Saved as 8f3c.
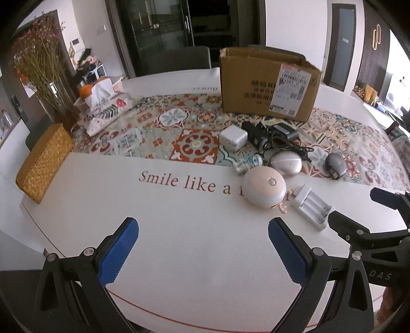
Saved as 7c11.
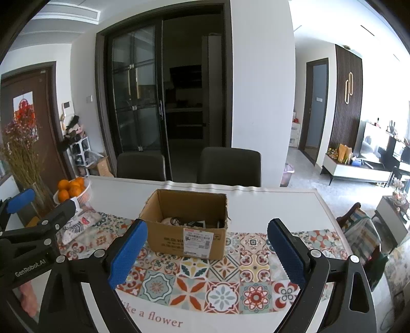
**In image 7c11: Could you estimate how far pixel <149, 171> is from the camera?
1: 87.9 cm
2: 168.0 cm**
1

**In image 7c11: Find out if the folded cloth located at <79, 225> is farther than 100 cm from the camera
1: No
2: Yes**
1

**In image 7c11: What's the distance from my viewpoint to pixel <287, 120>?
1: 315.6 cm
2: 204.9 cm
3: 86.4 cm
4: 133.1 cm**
4

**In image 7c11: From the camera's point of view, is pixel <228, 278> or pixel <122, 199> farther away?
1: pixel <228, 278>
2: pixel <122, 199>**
2

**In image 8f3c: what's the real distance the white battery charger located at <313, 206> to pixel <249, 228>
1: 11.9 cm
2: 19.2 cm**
1

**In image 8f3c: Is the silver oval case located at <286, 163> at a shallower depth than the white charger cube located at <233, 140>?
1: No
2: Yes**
2

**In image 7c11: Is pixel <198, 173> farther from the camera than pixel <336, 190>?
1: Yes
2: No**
2

